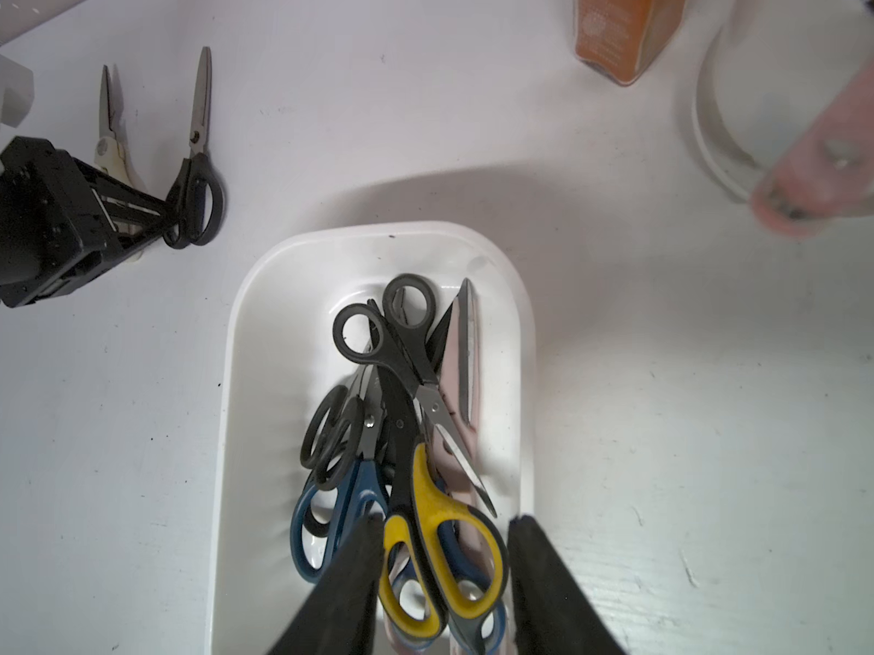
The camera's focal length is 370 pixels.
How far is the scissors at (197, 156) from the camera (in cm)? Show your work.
Physical size ≈ 16.6 cm
Opposite edges: (193, 244), (204, 46)
Size in the image = √((204 - 193)² + (244 - 46)²) = 198 px
Depth = focal length · physical size / size in the image = 370 · 16.6 / 198 = 31.0 cm
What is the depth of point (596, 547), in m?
0.19
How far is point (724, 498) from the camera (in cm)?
17.5
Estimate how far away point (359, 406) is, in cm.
22.2
